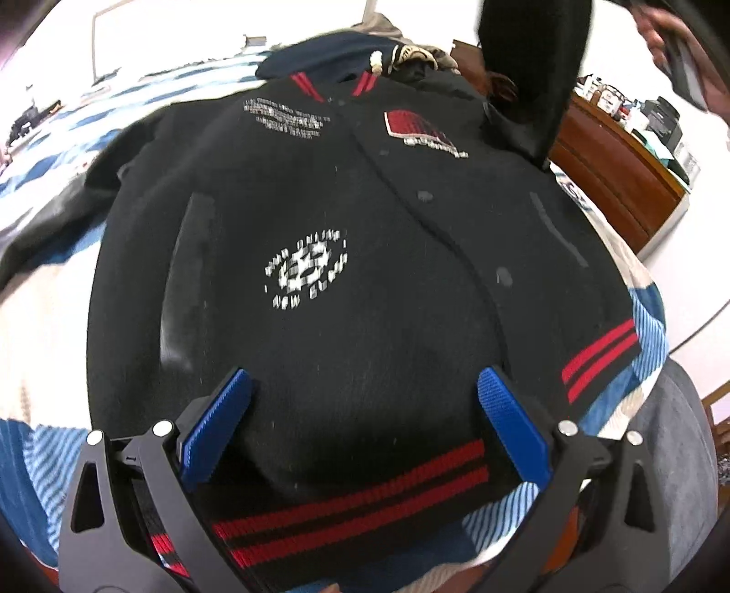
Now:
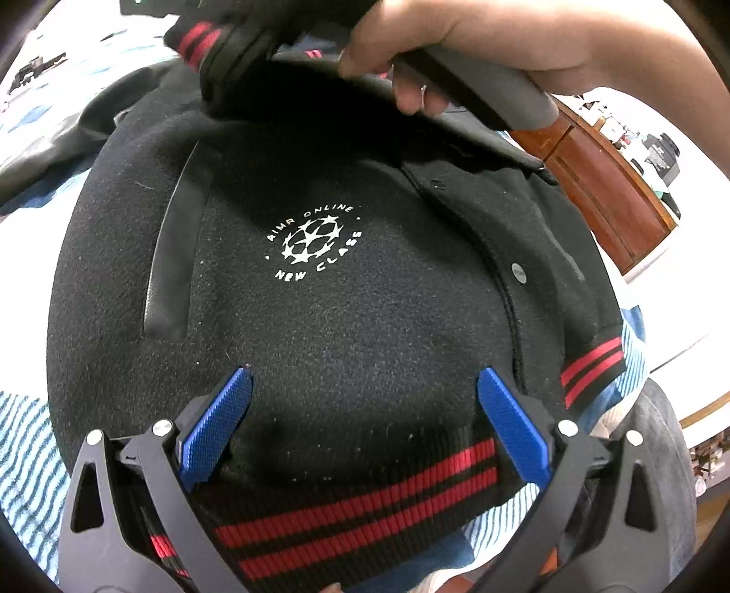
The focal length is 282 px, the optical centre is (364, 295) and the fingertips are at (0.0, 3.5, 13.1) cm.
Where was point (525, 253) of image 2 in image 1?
[513, 255]
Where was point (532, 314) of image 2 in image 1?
[521, 315]
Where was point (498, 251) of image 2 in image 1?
[482, 259]
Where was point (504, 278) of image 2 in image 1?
[488, 285]
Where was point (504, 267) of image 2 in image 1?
[488, 274]
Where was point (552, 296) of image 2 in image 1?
[542, 293]
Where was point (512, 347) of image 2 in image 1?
[500, 351]
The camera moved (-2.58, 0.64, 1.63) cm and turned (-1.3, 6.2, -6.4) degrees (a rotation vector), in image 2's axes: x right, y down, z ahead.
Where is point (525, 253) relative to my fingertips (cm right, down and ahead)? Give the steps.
Same point in image 1: (513, 255)
Lens distortion: too large to triangulate
Depth: about 18.3 cm
Right of the camera: about 11.9 cm
Down from the camera: about -3.1 cm
From the fingertips = (right, down, depth) - fingertips = (11.9, -3.1, 18.3) - (0.0, 3.5, 13.1) = (11.9, -6.6, 5.2) cm
Between the fingers? no
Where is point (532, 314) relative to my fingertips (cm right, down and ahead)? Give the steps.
Same point in image 1: (521, 315)
Lens distortion: too large to triangulate
Depth: about 15.3 cm
Right of the camera: about 10.4 cm
Down from the camera: about 1.2 cm
From the fingertips = (right, down, depth) - fingertips = (10.4, 1.2, 15.3) - (0.0, 3.5, 13.1) = (10.4, -2.3, 2.2) cm
Between the fingers? no
